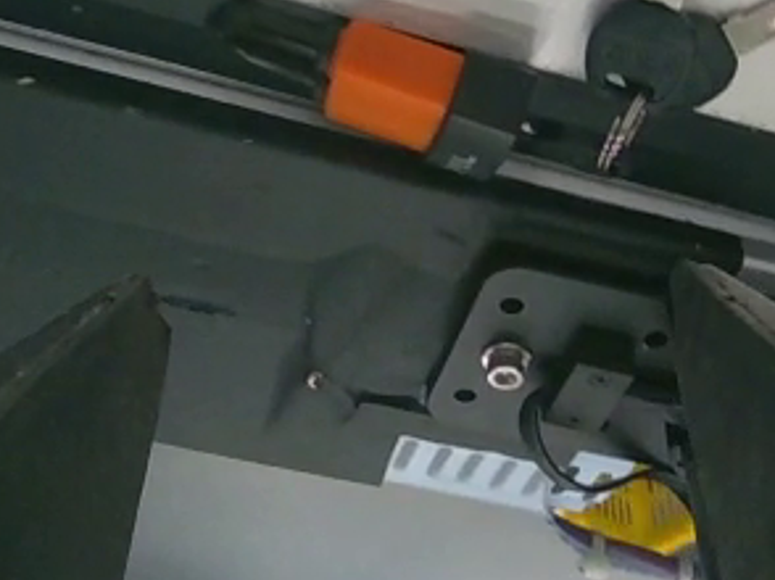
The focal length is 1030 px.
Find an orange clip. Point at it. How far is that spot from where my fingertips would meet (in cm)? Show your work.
Where the fingertips would meet: pixel (415, 280), depth ≈ 14.9 cm
Orange clip: pixel (394, 85), depth ≈ 21.4 cm
Ahead = object depth − fingertip depth = 21.4 − 14.9 = 6.5 cm
Right of the fingertips ≈ -0.5 cm
Down from the fingertips ≈ -3.3 cm
Total distance = √(ahead² + right² + down²) = √(6.5² + (-0.5)² + (-3.3)²) = 7.3 cm
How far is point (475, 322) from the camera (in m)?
0.285
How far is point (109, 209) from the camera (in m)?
0.259
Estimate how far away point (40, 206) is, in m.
0.259
